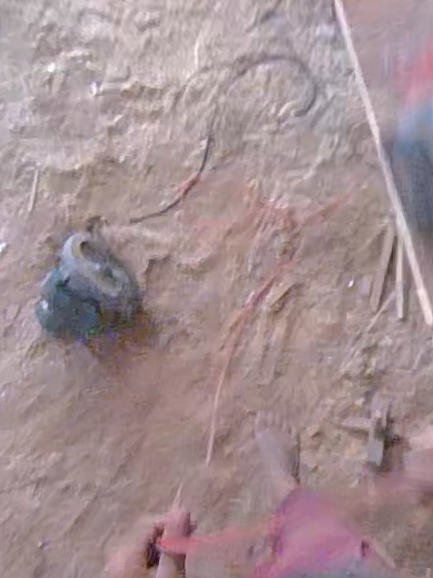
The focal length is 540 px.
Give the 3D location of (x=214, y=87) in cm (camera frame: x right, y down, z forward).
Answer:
(0.1, -50.1, 142.7)

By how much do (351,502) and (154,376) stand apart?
0.56 metres

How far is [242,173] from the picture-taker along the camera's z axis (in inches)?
54.53

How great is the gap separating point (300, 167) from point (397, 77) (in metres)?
0.85

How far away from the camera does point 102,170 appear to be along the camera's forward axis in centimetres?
141.4

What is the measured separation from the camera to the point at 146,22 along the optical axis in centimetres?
148.5

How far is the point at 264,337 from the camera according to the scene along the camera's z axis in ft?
4.40

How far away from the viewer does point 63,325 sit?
1.28 m

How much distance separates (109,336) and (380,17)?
36.95 inches

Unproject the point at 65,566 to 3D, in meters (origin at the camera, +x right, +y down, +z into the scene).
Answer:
(-0.343, 0.643, 1.215)

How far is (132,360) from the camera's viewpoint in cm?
131.8

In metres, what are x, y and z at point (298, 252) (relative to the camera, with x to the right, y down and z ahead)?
(0.209, -0.082, 1.353)

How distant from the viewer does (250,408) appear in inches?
51.34

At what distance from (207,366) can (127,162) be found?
0.55 metres

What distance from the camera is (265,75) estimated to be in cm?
141.8

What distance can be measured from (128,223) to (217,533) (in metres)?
0.78

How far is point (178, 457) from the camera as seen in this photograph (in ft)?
4.20

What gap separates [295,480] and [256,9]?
47.56 inches
